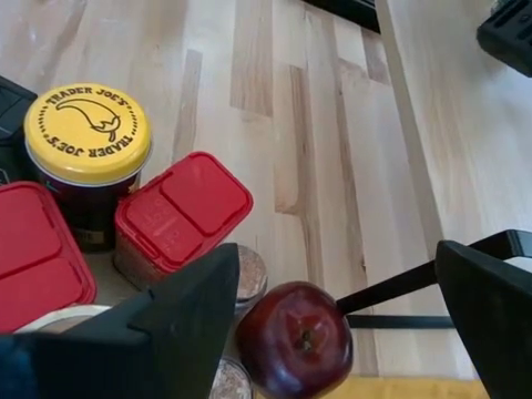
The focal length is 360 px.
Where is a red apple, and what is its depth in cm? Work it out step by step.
Location: (293, 336)
Endpoints: (247, 371), (343, 315)
Size in the image = sqrt((343 - 247)**2 + (371 - 315)**2) = 111 px
Real size ~ 6.2 cm
Distance from the camera = focal length * real size / size in the image = 360 * 6.2 / 111 = 20.1 cm
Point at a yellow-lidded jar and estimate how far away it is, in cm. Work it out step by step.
Location: (88, 133)
Endpoints: (47, 185), (150, 134)
Size in the image = sqrt((150 - 47)**2 + (185 - 134)**2) = 115 px
Real size ~ 4.8 cm
Distance from the camera = focal length * real size / size in the image = 360 * 4.8 / 115 = 15.0 cm
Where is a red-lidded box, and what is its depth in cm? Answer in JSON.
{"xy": [19, 272], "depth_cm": 14.3}
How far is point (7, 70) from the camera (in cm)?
25.4
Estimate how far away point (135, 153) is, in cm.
15.8
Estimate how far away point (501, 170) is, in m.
0.217
